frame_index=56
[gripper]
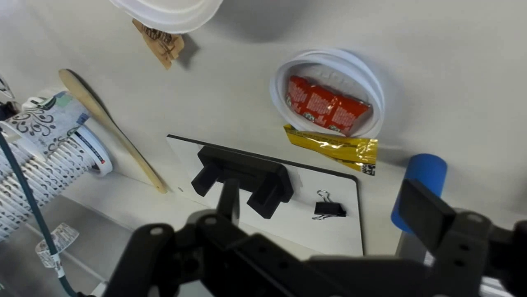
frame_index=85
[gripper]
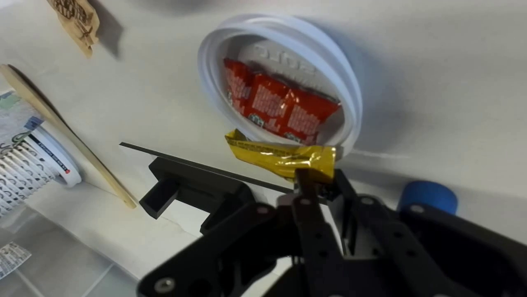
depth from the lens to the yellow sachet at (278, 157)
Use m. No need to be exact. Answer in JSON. {"result_m": 0.17}
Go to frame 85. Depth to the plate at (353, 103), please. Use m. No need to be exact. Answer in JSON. {"result_m": 0.14}
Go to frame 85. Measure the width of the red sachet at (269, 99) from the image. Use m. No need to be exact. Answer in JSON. {"result_m": 0.02}
